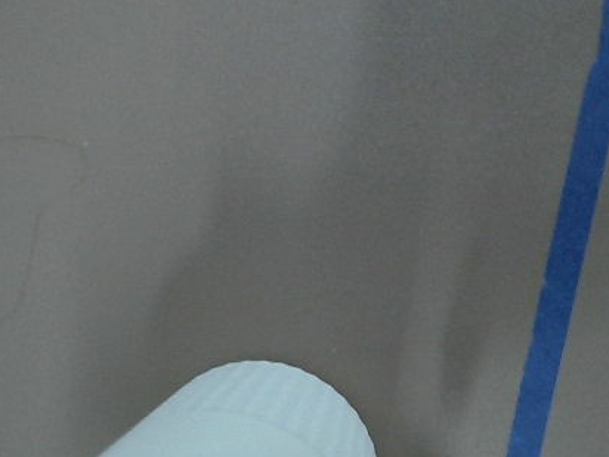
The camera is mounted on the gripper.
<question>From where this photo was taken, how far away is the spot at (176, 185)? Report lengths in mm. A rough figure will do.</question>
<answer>219</answer>
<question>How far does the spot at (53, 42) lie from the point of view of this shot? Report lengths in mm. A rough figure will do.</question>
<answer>222</answer>
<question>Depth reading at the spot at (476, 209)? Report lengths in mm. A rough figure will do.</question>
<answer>207</answer>
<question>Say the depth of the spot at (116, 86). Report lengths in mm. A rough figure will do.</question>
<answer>220</answer>
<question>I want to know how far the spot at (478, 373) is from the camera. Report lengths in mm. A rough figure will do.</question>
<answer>210</answer>
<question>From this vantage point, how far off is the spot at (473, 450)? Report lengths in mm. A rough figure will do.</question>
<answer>212</answer>
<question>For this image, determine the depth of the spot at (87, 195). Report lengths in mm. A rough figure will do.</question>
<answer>224</answer>
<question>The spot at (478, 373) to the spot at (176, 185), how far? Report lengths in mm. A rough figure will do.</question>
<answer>112</answer>
